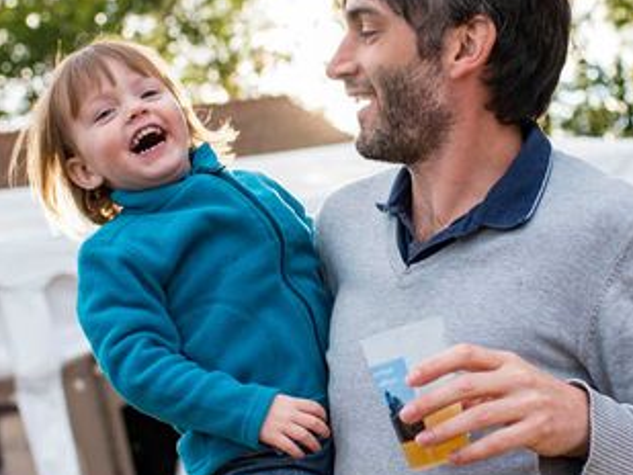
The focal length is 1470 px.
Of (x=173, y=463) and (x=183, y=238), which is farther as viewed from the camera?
(x=173, y=463)

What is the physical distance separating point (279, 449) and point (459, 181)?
408 mm

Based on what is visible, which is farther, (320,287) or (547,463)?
(320,287)

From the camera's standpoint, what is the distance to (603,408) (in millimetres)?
1470

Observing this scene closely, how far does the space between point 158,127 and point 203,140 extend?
0.15 meters

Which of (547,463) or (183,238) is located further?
(183,238)

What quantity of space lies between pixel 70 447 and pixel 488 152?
4.69 m

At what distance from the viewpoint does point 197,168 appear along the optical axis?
2233 mm

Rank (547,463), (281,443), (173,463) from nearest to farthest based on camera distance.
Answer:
(547,463) → (281,443) → (173,463)

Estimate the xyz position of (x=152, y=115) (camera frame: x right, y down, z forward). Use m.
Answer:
(-0.25, -0.18, 2.20)

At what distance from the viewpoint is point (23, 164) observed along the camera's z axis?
2573 mm

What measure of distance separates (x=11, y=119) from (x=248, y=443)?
2827 centimetres

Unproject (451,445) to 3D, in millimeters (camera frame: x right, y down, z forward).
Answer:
(140, 215, 1521)

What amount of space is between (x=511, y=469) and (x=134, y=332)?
583mm

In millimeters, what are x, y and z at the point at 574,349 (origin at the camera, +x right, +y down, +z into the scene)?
(294, 127, 1668)

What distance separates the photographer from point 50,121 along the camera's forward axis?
2282 millimetres

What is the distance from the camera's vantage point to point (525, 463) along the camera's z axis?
65.5 inches

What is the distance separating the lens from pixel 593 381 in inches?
67.0

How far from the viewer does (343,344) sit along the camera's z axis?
1.86 meters

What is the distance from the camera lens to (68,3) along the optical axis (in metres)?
27.7

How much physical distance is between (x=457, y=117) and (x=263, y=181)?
46 centimetres

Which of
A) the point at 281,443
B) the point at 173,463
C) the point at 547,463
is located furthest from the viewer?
the point at 173,463

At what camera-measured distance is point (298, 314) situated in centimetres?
197
